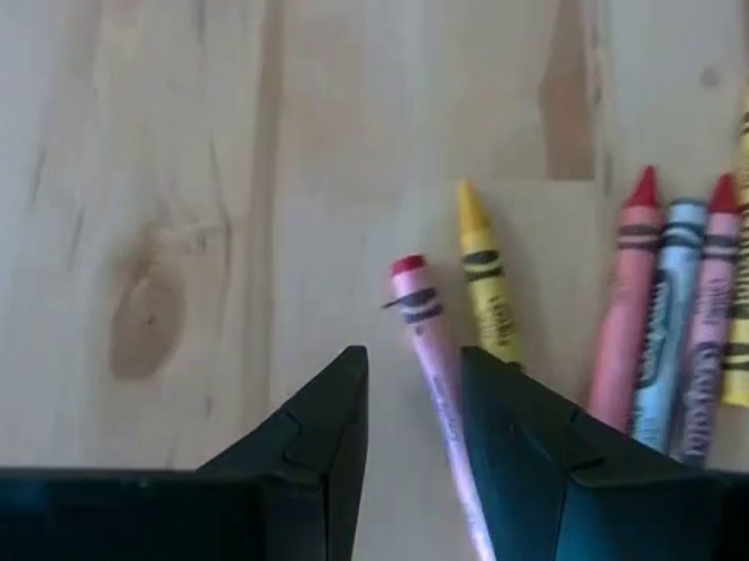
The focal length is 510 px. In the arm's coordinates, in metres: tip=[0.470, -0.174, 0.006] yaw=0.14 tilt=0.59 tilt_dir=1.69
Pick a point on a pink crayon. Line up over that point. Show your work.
Pink crayon: pixel (428, 351)
Where the gripper would land: (415, 375)
Error right in the picture ~ 0.003 m
Error up in the picture ~ 0.006 m
Picture right, in the arm's axes = (cos(yaw), sin(yaw)) = (cos(0.14), sin(0.14)) = (0.990, 0.140)
Picture up, in the arm's axes = (-sin(yaw), cos(yaw)) = (-0.140, 0.990)
Move = error right * picture right + error up * picture up = 0.003 * (0.990, 0.140) + 0.006 * (-0.140, 0.990) = (0.002, 0.006) m
Goal = tip + move = (0.470, -0.174) + (0.002, 0.006) = (0.472, -0.168) m
Distance to move = sqrt(0.002**2 + 0.006**2) = 0.006 m
Lined up before moving (within 0.02 m)? 0.006 < 0.02, so yes
